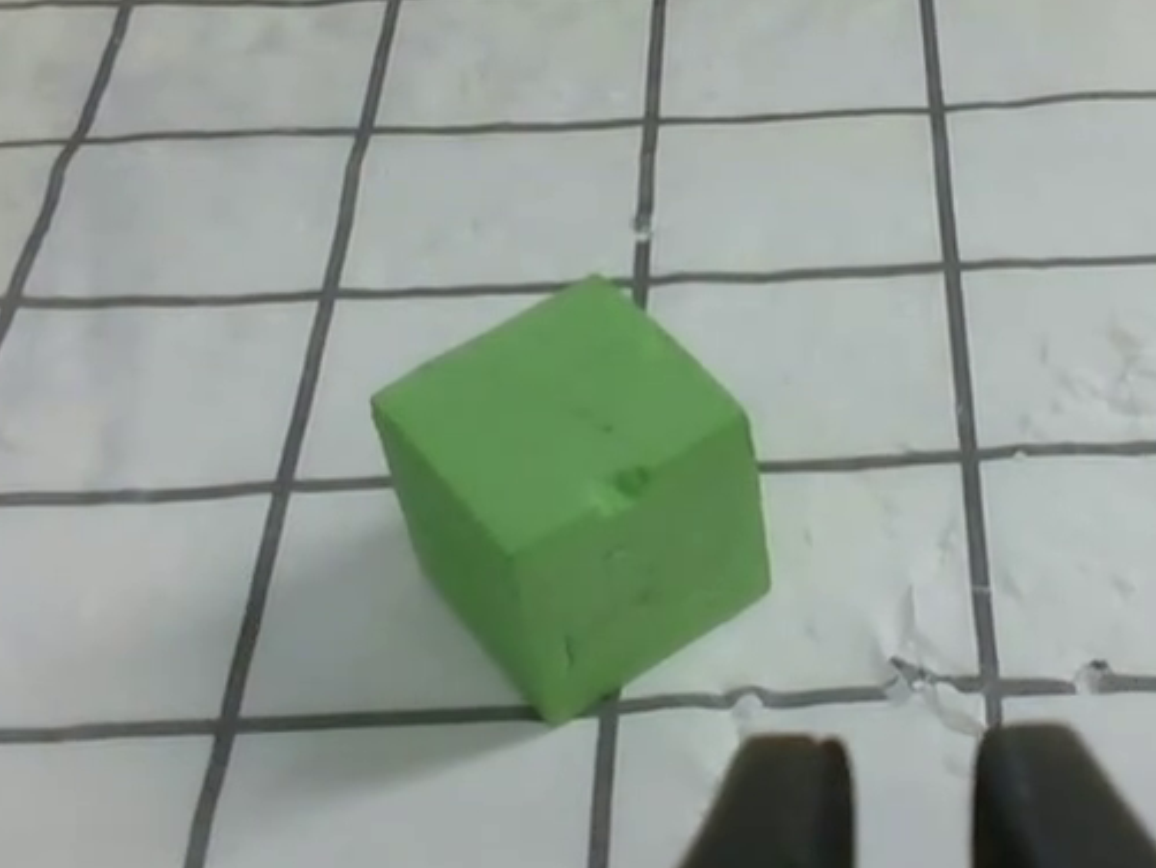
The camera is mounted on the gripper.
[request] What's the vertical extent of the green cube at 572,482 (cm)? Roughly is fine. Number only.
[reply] 4
